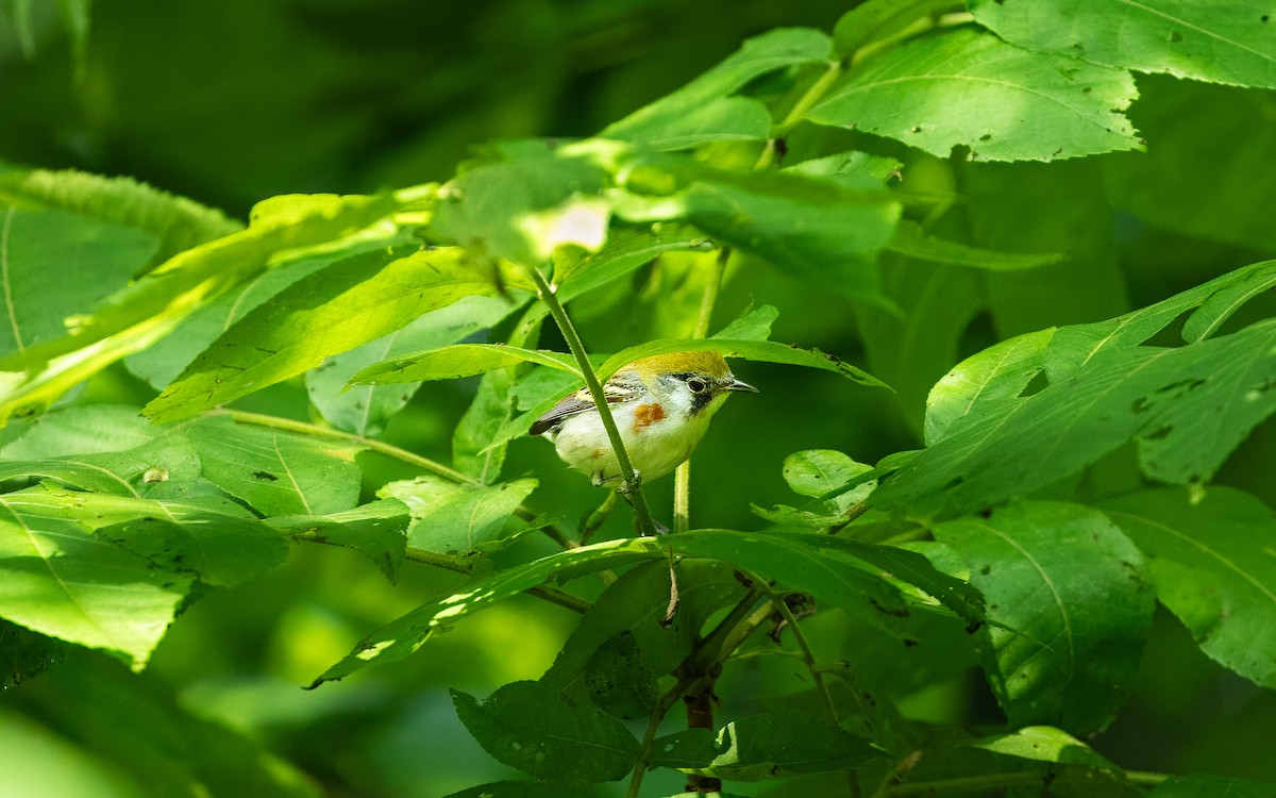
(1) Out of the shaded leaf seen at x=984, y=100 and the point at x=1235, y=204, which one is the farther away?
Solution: point at x=1235, y=204
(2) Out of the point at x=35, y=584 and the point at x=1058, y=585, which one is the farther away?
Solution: point at x=1058, y=585
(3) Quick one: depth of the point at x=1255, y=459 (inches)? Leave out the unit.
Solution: 35.2
